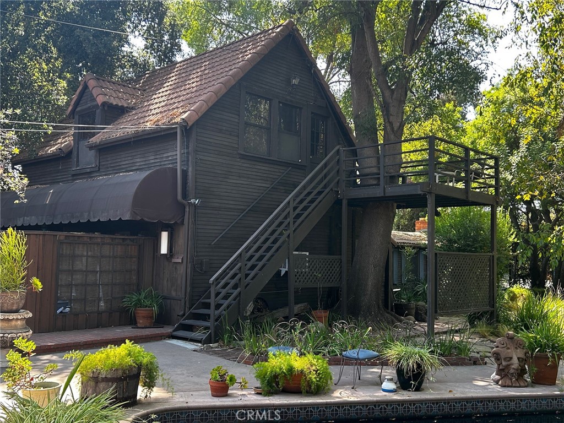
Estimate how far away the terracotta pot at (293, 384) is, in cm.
768.0
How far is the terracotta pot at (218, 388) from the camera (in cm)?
730.5
